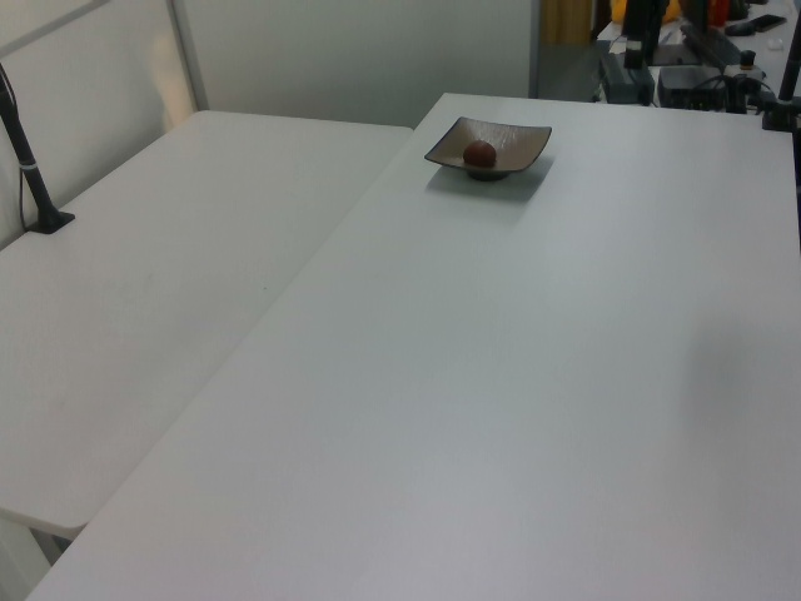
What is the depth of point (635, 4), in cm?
89.1
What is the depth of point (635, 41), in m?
0.919
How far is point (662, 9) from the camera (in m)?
0.973
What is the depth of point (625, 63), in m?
0.940
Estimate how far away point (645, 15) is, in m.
0.884
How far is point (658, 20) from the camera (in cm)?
98.9
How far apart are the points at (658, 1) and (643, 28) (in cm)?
4.6
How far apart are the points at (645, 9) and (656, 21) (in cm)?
12.3
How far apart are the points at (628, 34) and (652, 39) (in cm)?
12.4
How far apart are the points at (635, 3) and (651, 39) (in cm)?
13.3
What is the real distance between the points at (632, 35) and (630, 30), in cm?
0.7
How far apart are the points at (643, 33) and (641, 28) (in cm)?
0.8
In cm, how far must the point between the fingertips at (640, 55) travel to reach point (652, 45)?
4.4
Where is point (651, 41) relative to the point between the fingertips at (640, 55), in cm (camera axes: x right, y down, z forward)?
2.3, -2.7, 2.6
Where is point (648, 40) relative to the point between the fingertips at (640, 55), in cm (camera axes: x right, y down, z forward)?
2.0, -2.8, 2.7
